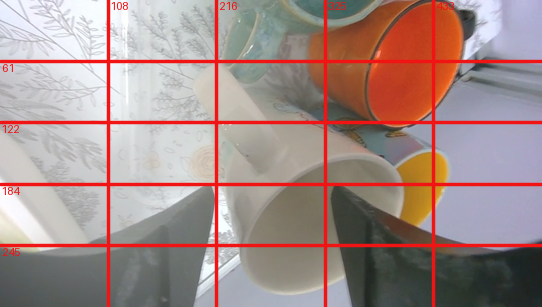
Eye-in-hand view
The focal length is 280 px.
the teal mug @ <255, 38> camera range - 15.3 centimeters
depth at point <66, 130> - 19.8 centimeters
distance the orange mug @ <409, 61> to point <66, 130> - 27.7 centimeters
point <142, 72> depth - 20.1 centimeters
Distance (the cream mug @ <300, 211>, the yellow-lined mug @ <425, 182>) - 10.7 centimeters
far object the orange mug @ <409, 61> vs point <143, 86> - the orange mug @ <409, 61>
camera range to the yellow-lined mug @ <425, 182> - 21.9 centimeters
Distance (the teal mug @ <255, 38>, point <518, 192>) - 31.4 centimeters
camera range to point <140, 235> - 8.1 centimeters
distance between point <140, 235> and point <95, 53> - 16.1 centimeters
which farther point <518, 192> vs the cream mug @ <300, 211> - point <518, 192>
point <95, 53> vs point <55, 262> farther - point <95, 53>
